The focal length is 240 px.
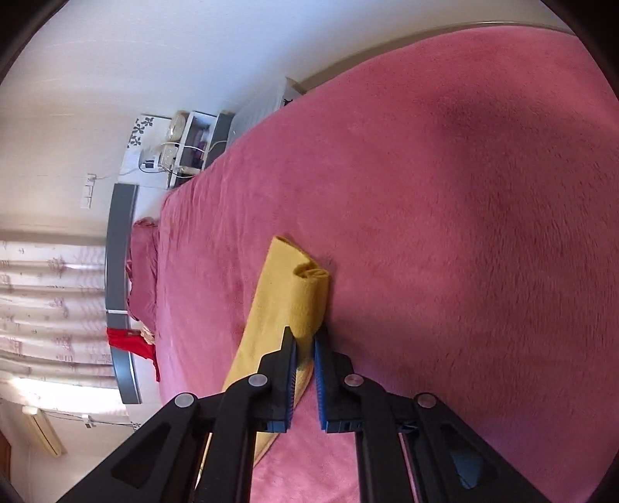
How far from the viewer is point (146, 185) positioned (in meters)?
1.266

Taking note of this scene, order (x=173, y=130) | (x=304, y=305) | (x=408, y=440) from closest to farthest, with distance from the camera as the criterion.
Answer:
(x=408, y=440) < (x=304, y=305) < (x=173, y=130)

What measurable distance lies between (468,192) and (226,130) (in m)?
1.450

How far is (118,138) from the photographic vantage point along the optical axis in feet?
3.592

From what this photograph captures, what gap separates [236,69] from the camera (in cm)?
76.7

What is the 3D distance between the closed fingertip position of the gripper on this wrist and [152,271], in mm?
1403

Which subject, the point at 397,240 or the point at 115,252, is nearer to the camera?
the point at 397,240

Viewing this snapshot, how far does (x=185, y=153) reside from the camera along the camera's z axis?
120.7 centimetres

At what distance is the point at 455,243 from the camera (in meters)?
0.071

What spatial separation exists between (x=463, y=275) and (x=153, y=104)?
1.752 metres

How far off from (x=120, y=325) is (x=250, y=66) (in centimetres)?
181.5

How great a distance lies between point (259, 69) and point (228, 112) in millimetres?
508

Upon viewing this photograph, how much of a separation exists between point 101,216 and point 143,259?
1.626 ft

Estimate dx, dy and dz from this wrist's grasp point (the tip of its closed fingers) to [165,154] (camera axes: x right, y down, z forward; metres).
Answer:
(-0.846, -0.729, 1.063)

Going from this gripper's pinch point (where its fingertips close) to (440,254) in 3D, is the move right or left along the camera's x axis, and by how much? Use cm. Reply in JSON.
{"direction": "right", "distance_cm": 5.0}

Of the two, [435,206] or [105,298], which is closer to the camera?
[435,206]

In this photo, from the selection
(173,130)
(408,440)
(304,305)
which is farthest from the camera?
(173,130)

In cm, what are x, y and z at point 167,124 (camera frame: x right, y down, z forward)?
(-88.0, -92.7, 118.3)

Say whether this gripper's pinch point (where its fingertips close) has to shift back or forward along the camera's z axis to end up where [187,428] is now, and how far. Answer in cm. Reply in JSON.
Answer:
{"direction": "back", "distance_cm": 8.0}

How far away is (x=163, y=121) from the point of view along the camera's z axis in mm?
1165

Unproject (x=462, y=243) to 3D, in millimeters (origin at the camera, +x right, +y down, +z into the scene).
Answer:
(56, -8, 69)

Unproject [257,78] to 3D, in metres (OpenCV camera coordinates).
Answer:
(-0.204, -0.865, 0.836)

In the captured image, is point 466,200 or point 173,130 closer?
point 466,200

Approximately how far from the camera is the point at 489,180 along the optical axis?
0.060 m

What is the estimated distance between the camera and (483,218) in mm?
63

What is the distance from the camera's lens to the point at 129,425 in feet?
4.667
